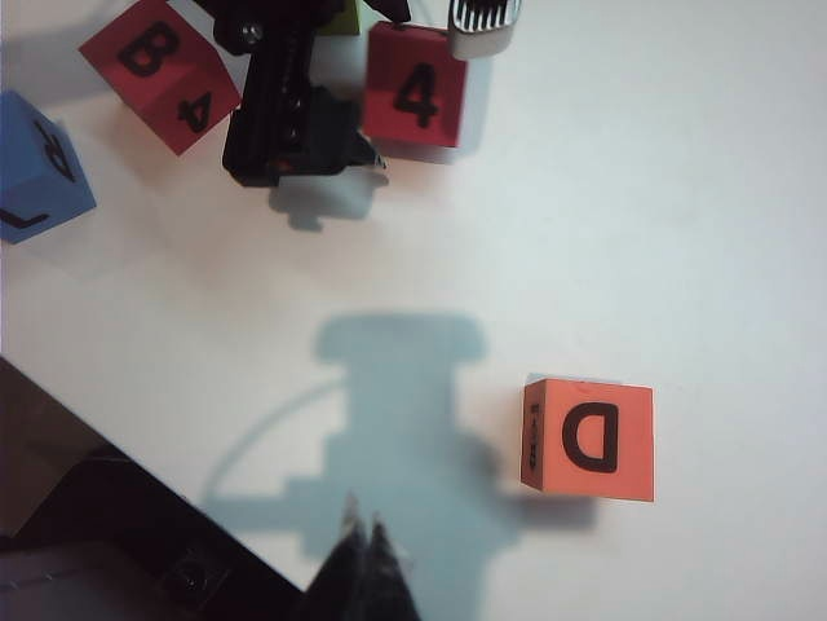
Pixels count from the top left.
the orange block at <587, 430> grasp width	0.061 meters
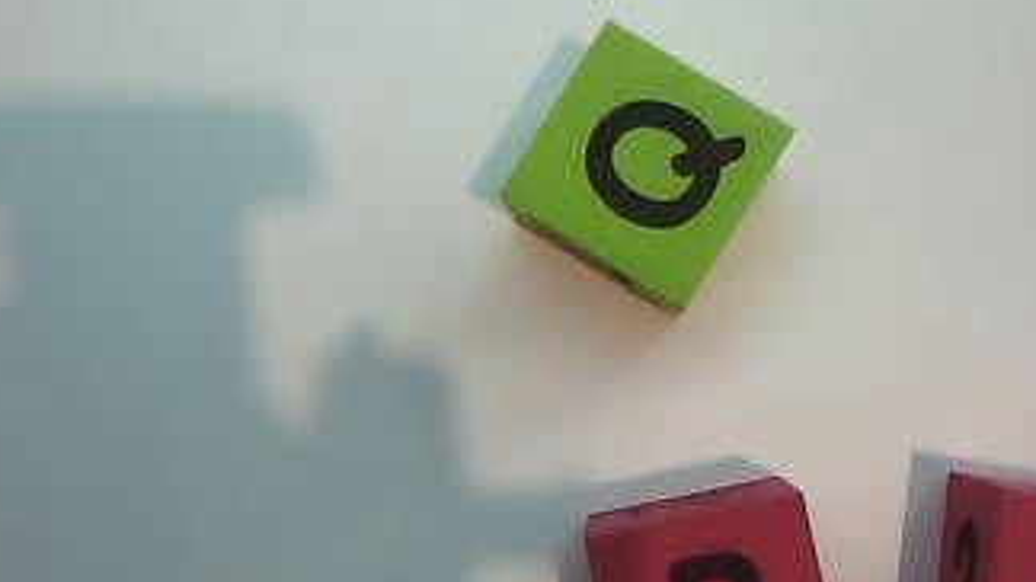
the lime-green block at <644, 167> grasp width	0.050 meters
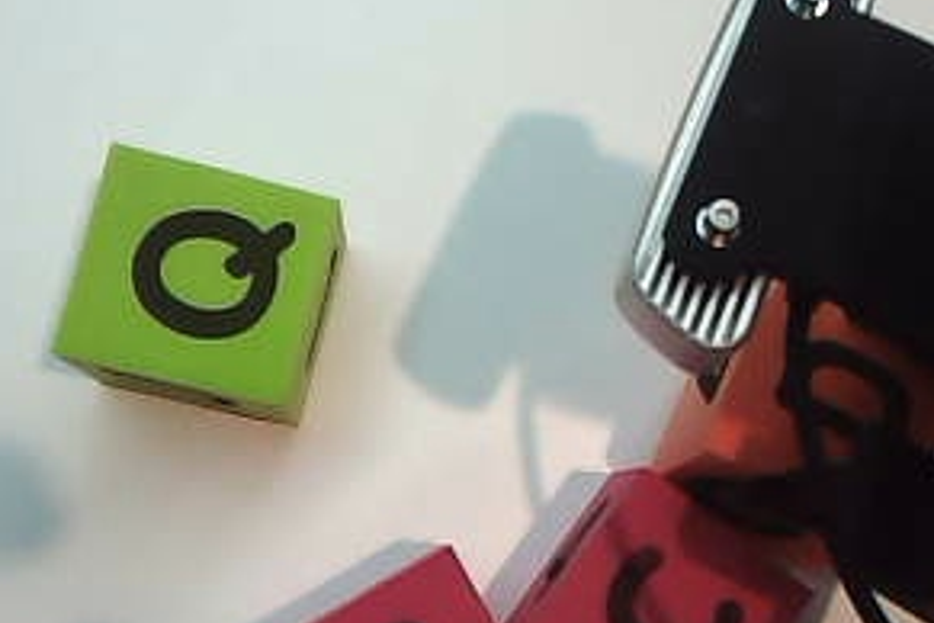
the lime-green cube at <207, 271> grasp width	0.054 meters
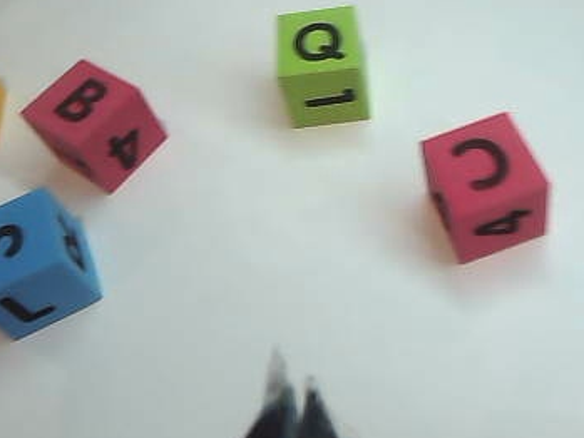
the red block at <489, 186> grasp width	0.053 meters
